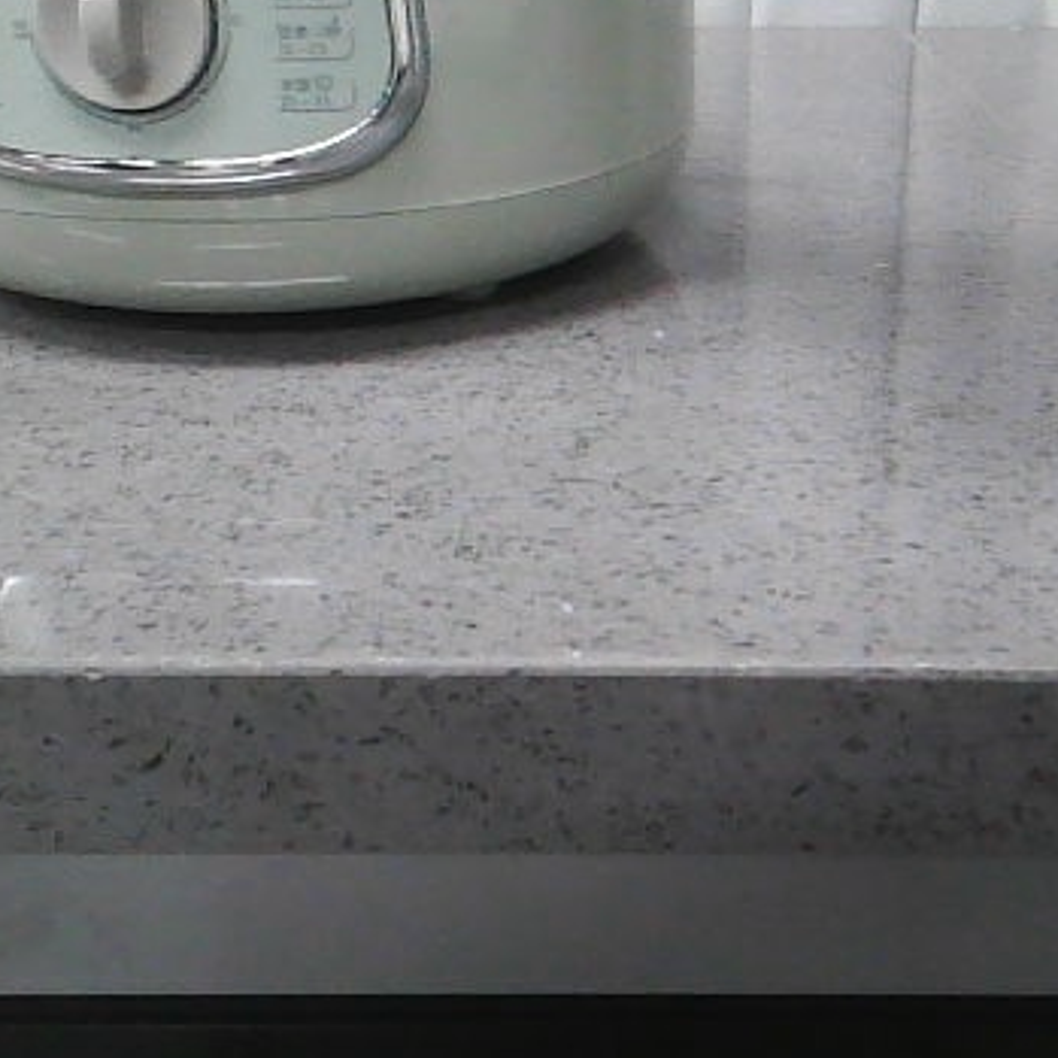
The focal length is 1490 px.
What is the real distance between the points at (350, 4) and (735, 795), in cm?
19.1
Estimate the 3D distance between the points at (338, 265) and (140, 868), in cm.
14.6
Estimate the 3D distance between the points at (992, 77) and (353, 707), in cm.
69.9
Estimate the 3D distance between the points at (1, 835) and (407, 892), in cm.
7.6
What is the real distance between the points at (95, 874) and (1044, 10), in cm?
73.1
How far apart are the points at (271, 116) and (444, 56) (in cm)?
4.4
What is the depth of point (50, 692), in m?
0.252
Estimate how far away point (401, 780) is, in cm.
25.9
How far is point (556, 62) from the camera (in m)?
0.370
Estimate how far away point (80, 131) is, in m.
0.335
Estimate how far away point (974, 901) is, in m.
0.294
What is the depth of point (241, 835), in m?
0.262
